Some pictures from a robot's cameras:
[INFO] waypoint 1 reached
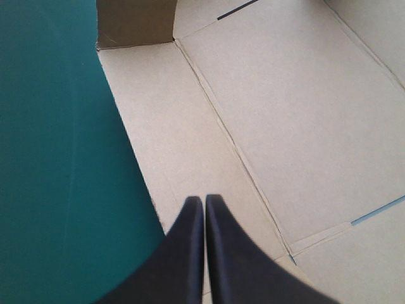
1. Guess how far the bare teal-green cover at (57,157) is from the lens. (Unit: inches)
14.6 in.
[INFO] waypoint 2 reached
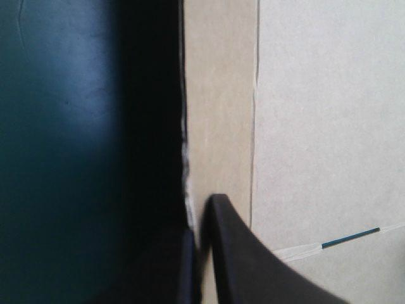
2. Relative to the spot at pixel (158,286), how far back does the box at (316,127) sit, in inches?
5.4 in.
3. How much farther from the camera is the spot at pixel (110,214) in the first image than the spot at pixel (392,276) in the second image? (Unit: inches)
2.4 in.
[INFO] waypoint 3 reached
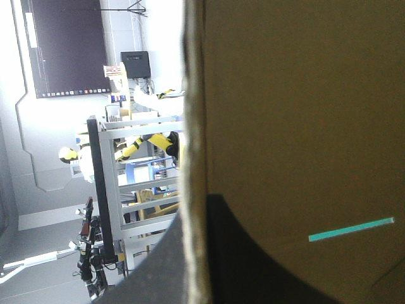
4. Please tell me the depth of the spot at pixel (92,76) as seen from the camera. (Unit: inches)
188.5 in.
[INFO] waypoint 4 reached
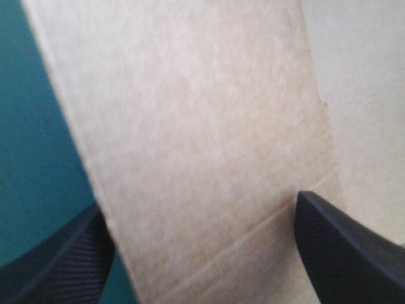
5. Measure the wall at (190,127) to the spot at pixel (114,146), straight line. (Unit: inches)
1.0 in.
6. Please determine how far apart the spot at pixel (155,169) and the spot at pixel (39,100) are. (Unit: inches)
5.1 in.
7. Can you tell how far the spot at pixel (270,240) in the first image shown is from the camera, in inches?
11.2 in.
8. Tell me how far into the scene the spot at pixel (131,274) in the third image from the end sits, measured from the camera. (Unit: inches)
2.7 in.
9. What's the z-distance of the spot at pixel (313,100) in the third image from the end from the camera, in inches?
7.7 in.
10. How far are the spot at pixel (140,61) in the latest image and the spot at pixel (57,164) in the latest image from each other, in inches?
5.1 in.
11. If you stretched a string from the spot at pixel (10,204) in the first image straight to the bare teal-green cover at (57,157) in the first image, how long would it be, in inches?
2.7 in.
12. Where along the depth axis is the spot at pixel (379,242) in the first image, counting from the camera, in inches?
10.6 in.
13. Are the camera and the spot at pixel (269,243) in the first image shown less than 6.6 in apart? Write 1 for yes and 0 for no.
0
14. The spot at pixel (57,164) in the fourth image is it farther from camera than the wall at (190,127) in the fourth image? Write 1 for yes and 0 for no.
1
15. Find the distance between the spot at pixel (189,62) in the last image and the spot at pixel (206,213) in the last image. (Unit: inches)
2.0 in.
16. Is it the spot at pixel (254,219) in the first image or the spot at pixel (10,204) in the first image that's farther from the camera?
The spot at pixel (10,204) in the first image.
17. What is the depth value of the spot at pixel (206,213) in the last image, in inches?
4.1 in.
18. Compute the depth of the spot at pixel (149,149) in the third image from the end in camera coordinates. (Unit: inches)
5.9 in.
